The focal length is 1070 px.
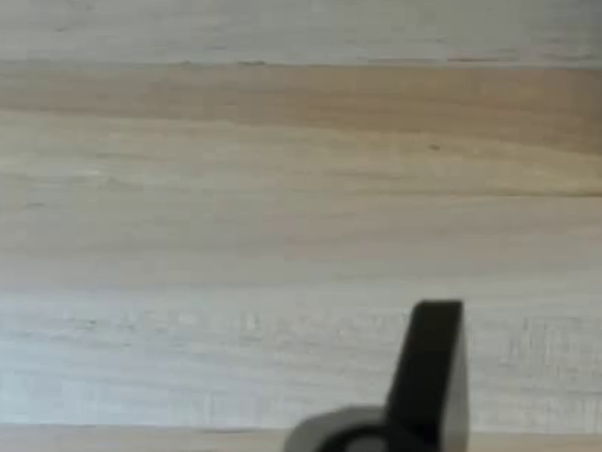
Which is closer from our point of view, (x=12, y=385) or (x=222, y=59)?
(x=222, y=59)

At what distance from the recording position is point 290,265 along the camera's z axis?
30.1cm

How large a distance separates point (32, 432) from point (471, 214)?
0.467 feet

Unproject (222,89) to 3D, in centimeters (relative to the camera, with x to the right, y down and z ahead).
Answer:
(-1.9, -3.6, 29.4)

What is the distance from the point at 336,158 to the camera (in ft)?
0.95

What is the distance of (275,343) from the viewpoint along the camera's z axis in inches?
12.11

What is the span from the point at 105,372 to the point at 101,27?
0.315ft

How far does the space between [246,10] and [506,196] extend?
83mm

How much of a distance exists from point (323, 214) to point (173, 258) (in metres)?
0.04

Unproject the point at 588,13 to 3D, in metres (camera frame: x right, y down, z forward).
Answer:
(0.072, -0.054, 0.265)

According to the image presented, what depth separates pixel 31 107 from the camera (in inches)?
12.15

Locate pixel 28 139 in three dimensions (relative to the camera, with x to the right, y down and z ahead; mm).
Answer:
(-70, -23, 311)

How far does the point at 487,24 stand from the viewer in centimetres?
27.3

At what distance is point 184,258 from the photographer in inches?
12.14

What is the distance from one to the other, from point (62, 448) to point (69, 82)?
10.5cm

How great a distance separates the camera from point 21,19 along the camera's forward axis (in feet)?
1.00

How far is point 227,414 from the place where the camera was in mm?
317

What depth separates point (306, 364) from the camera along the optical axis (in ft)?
1.01

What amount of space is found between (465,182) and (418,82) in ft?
0.10
